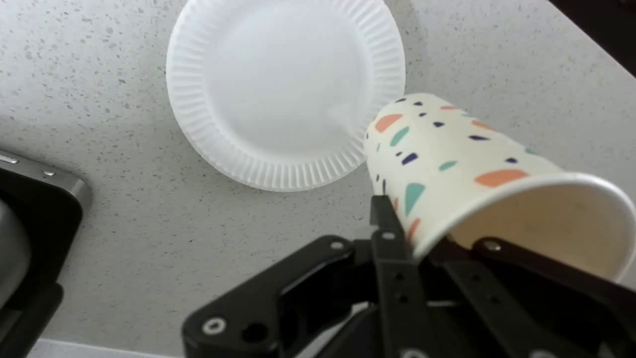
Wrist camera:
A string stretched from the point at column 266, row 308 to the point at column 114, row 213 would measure 371 millimeters.
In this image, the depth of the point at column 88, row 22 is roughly 303 millimeters.
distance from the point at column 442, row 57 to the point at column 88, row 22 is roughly 327 millimeters
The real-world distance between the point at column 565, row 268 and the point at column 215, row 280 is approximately 435 millimeters.
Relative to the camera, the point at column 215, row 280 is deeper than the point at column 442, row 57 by 98 millimeters.
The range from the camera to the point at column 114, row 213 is 397 millimeters.
